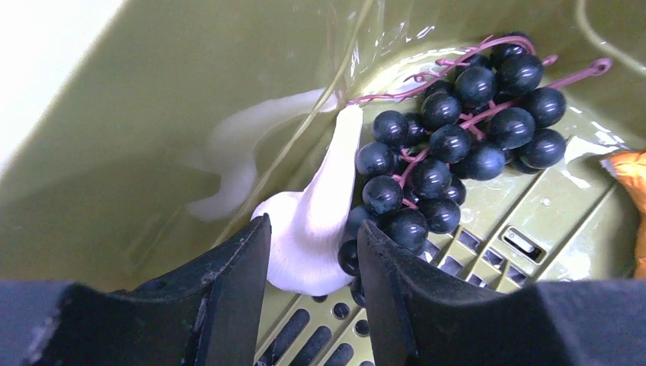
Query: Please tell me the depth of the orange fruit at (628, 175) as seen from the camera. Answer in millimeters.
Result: 156 mm.
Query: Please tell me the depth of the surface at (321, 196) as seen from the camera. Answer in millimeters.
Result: 157 mm.
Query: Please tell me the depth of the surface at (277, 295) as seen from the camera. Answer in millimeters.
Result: 195 mm.
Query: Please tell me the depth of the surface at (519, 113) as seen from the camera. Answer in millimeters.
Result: 142 mm.
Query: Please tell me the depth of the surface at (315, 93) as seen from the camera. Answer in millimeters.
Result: 146 mm.
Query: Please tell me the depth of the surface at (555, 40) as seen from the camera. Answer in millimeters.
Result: 147 mm.
